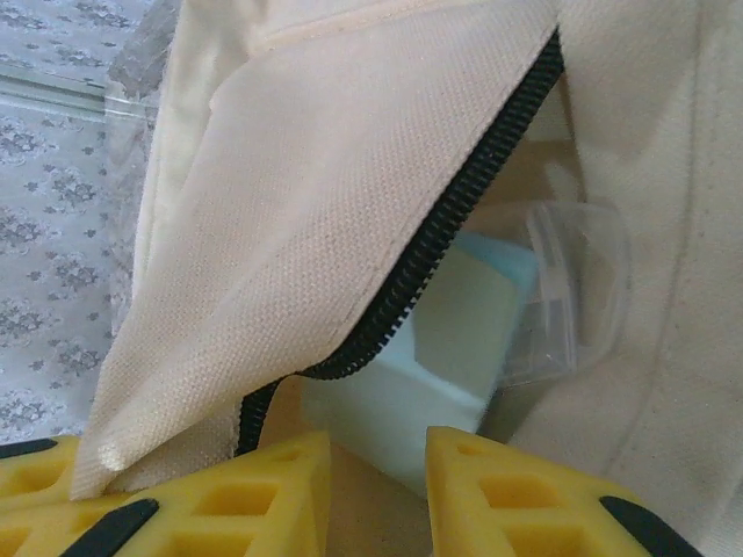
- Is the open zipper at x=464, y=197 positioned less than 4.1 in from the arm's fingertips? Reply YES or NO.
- YES
